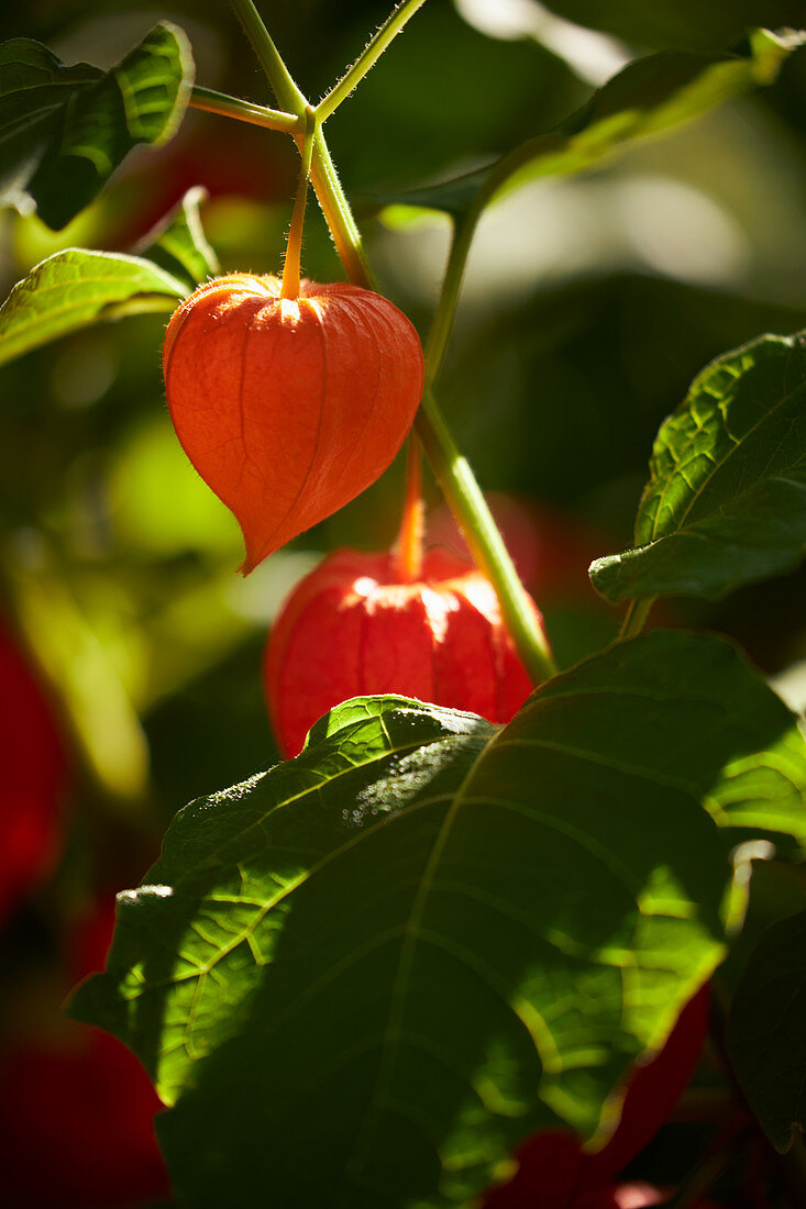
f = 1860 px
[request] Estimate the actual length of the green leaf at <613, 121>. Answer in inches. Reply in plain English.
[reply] The actual length of the green leaf at <613, 121> is close to 4 inches.
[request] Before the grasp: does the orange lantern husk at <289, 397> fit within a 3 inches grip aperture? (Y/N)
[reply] Y.
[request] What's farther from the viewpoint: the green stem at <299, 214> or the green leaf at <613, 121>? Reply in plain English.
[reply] Out of the green stem at <299, 214> and the green leaf at <613, 121>, the one further from the camera is the green leaf.
